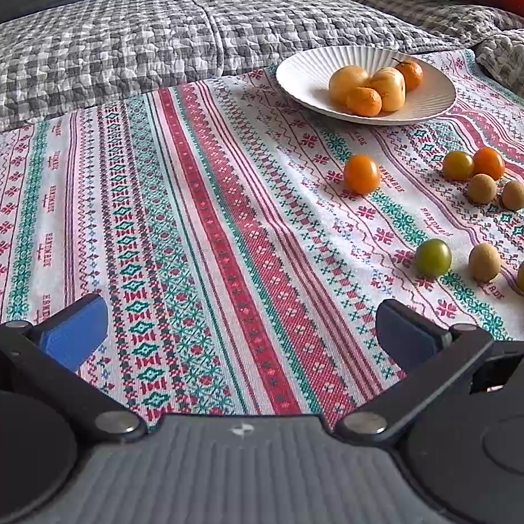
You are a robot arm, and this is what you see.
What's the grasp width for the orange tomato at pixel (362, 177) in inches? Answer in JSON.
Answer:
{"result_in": 1.3}
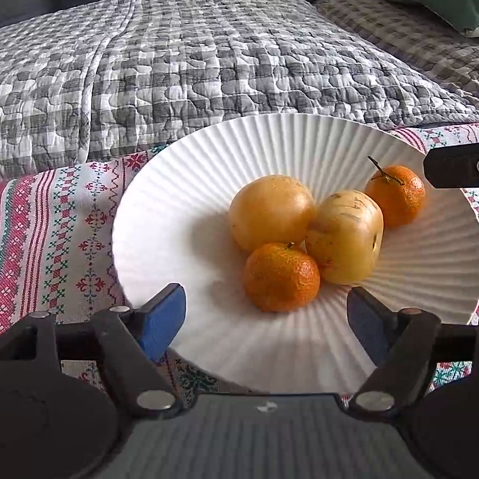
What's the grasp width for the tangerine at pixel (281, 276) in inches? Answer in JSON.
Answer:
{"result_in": 1.5}
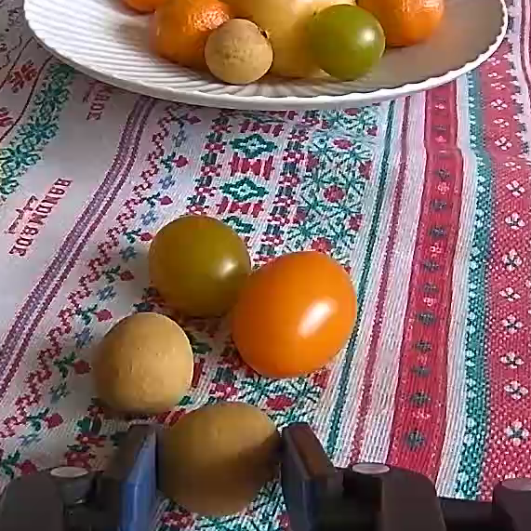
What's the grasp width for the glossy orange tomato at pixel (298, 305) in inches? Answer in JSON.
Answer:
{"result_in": 1.3}
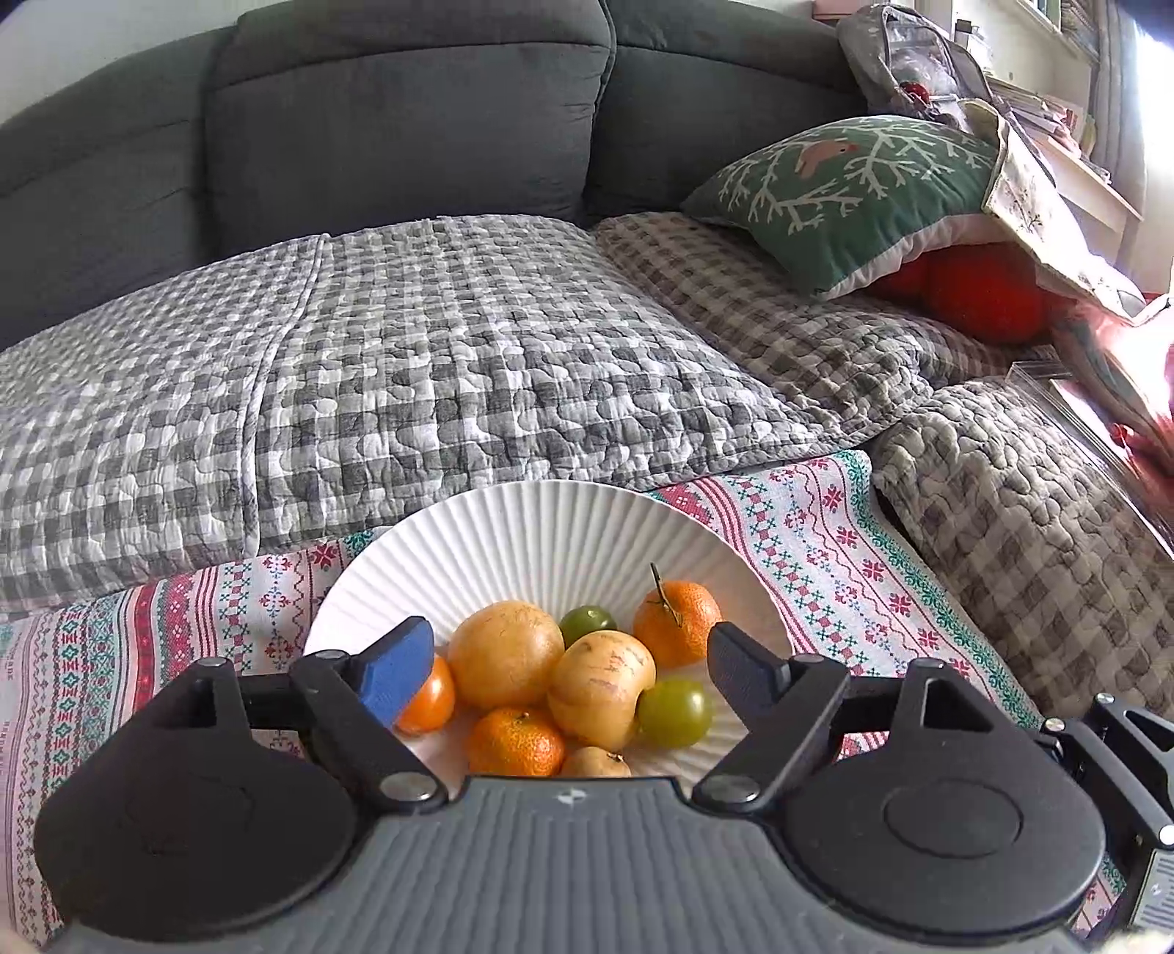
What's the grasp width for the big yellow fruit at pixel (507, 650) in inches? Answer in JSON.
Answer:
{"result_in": 1.9}
